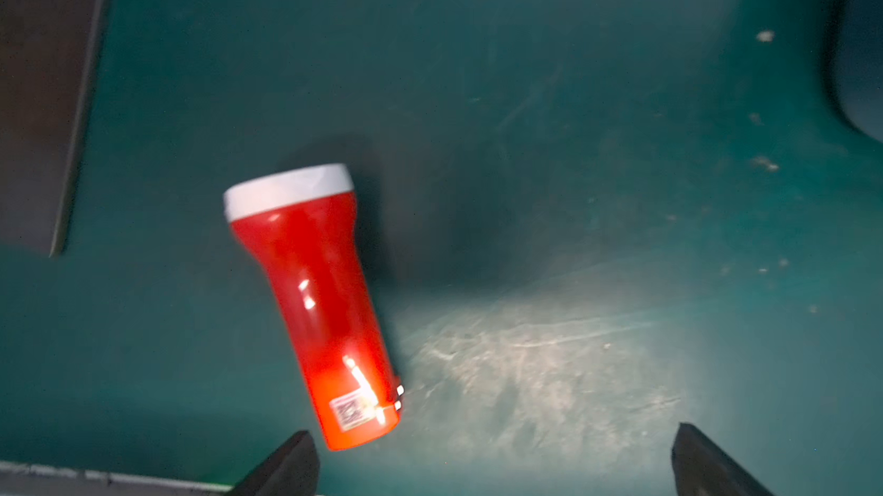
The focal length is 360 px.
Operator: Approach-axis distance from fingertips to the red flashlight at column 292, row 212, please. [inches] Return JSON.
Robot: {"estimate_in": 2.4}
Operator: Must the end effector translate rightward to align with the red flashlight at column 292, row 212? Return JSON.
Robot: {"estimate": false}
